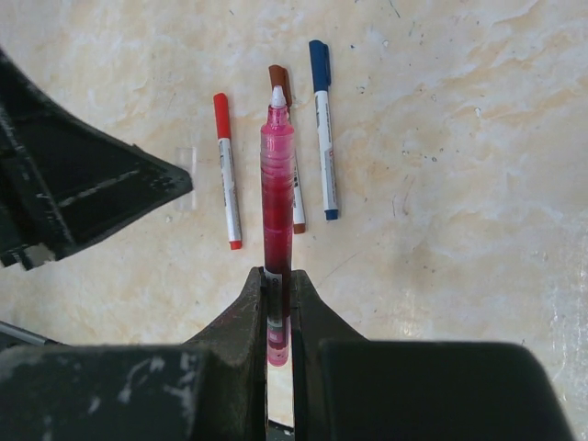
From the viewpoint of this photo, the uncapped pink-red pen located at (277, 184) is 0.105 m away.
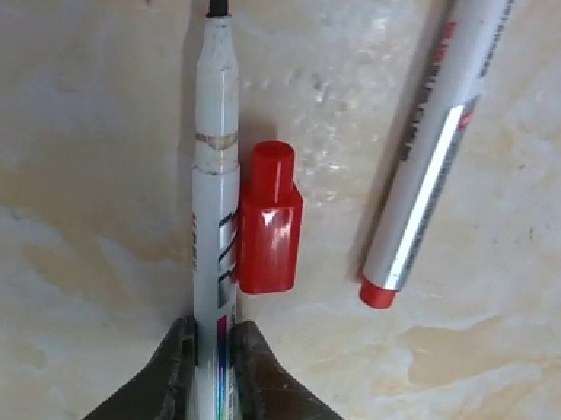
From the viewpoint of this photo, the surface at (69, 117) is 0.111 m away.
